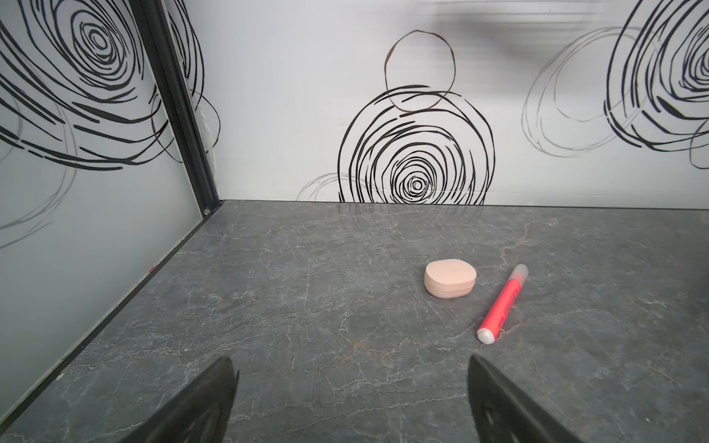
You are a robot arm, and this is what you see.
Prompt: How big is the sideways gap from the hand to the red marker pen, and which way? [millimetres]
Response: right: 132 millimetres

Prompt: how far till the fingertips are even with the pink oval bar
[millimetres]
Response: 163 millimetres

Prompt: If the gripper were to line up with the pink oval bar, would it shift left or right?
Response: right

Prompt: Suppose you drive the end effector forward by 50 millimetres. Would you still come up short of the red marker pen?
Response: yes

